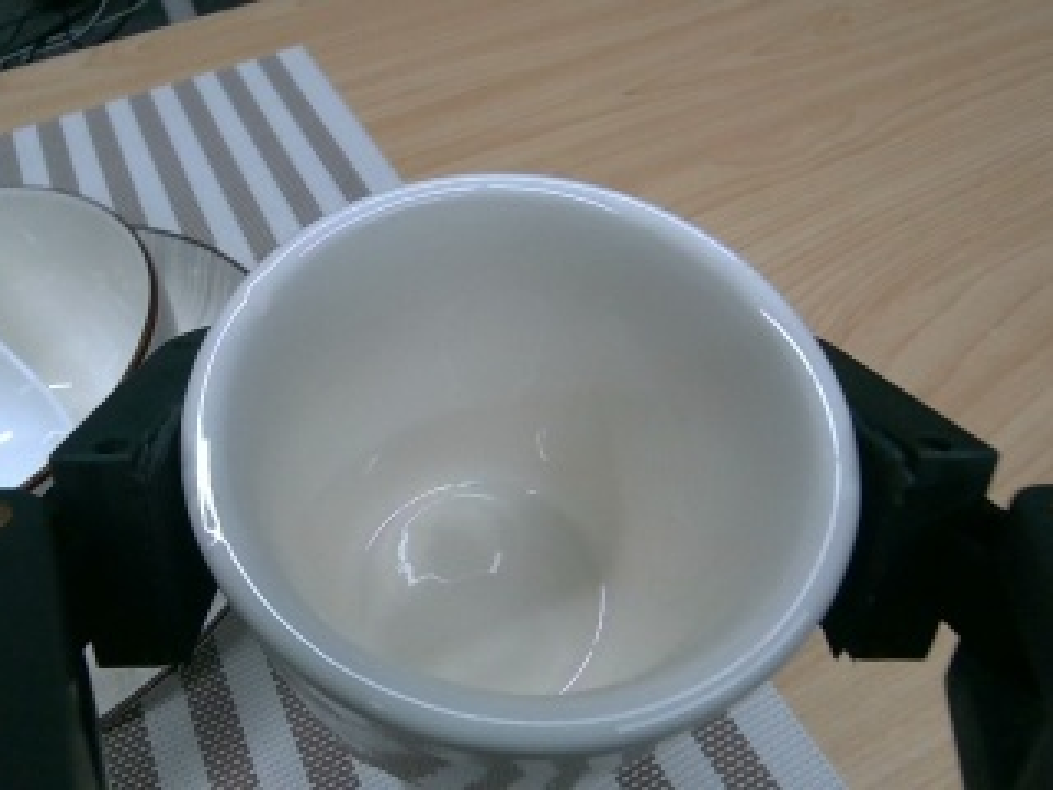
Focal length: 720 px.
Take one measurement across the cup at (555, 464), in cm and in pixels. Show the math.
Real size ~ 7.2 cm
Endpoints: (185, 464), (857, 464)
Size in pixels = 857 - 185 = 672 px
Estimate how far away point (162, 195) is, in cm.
31.2
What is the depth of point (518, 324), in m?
0.105
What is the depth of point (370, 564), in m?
0.116
